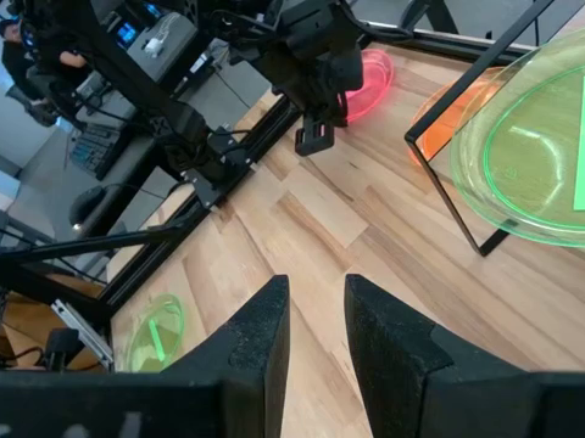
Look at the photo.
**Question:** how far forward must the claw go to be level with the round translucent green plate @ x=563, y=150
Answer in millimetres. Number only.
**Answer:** 132

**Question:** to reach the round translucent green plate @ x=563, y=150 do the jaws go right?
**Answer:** Yes

